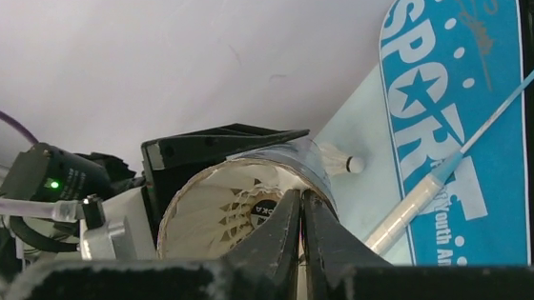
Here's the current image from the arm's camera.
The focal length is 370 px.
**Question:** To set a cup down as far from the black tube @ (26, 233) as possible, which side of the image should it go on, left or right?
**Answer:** right

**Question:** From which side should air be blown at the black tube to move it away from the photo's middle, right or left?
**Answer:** right

